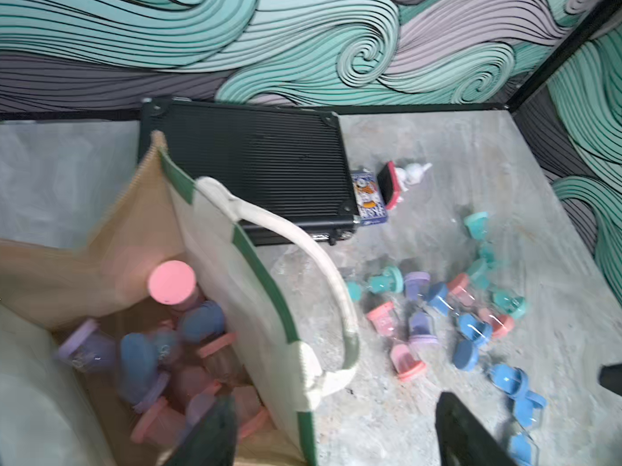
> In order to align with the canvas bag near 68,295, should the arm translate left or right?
left
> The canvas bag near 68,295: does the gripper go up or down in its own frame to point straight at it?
down
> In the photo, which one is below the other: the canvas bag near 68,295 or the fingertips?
the fingertips
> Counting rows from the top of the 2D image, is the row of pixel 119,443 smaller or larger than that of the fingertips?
larger
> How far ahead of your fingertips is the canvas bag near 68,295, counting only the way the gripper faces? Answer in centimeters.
13.9
